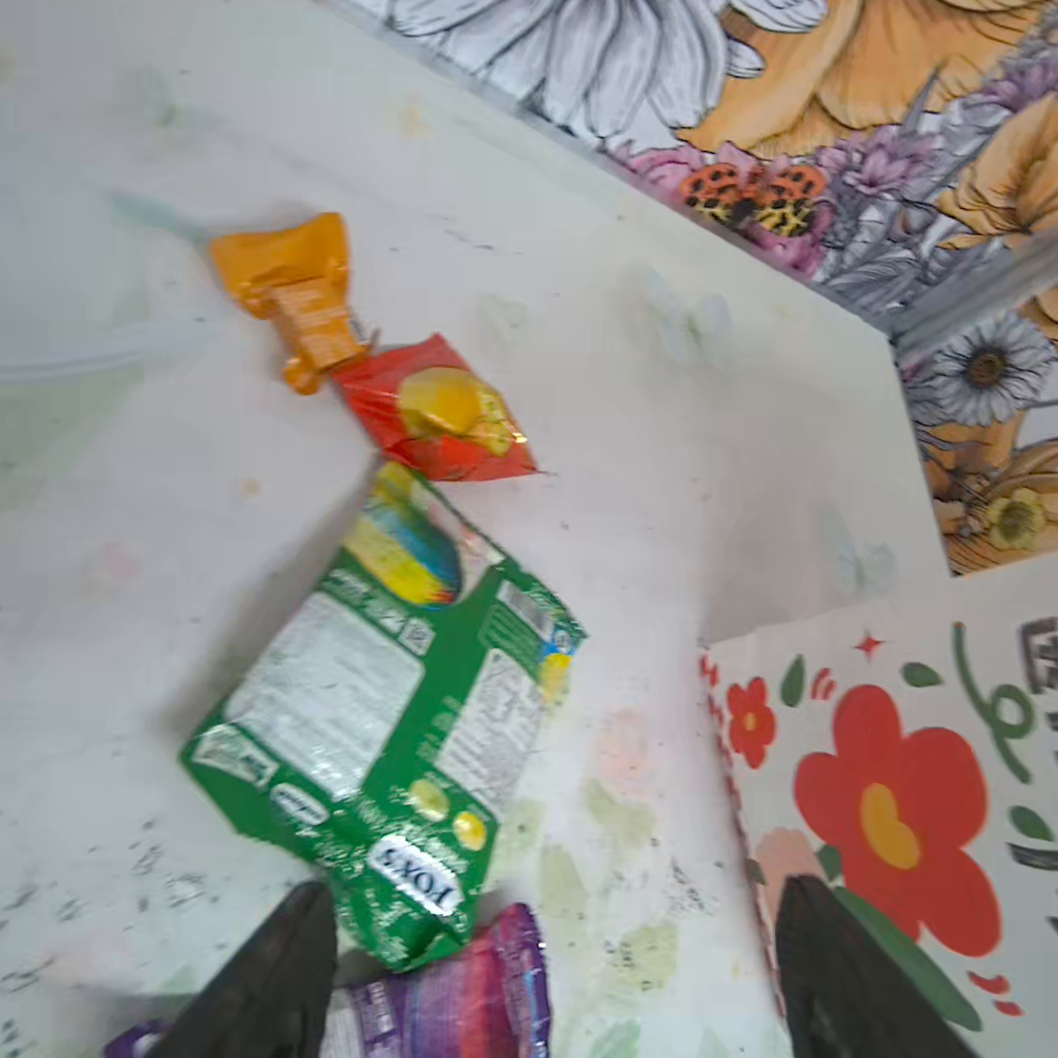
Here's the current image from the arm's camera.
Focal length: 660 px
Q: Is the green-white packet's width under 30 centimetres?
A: yes
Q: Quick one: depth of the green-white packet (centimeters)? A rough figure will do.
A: 27 centimetres
